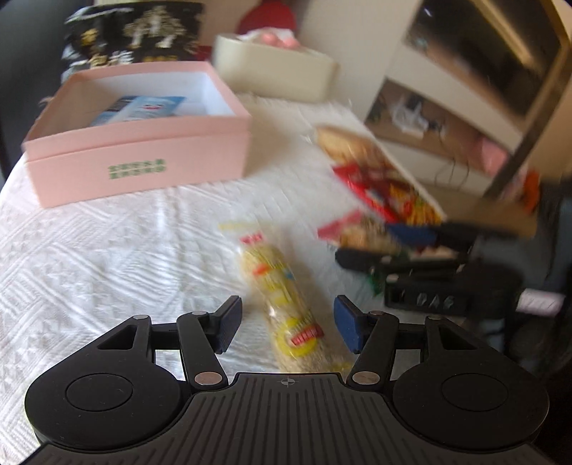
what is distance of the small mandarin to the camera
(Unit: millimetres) I don't see a small mandarin.
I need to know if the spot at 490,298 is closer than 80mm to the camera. Nope.
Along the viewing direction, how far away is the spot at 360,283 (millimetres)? About 208mm.
